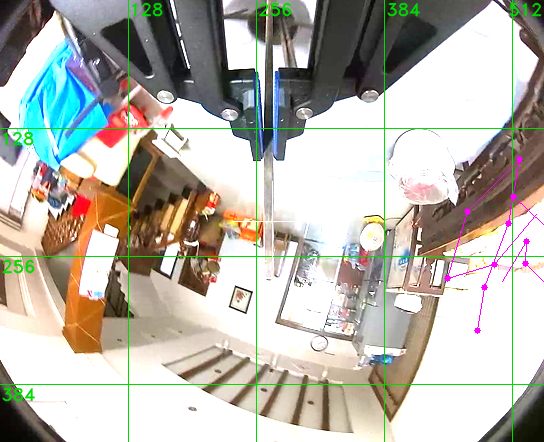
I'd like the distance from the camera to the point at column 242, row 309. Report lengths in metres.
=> 4.36
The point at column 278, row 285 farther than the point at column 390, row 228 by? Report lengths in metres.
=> 1.75
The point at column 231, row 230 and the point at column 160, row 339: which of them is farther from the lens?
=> point at column 231, row 230
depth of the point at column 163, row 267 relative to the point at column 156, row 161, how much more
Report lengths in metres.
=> 3.11
